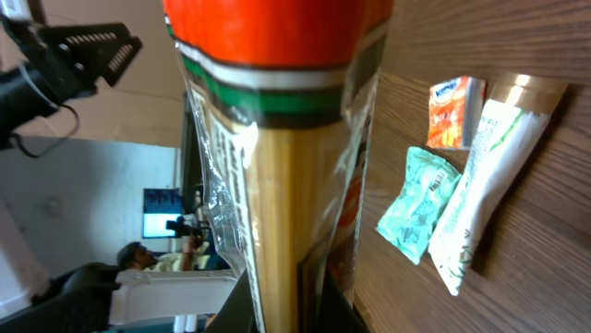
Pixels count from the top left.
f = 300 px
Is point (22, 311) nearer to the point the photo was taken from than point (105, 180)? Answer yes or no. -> yes
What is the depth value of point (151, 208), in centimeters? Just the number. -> 271.3
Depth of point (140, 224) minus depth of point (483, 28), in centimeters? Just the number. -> 267.3
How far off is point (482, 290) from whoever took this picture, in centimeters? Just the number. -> 30.1
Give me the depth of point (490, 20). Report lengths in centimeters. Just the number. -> 31.4
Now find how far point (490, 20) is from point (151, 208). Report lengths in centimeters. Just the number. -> 287.6
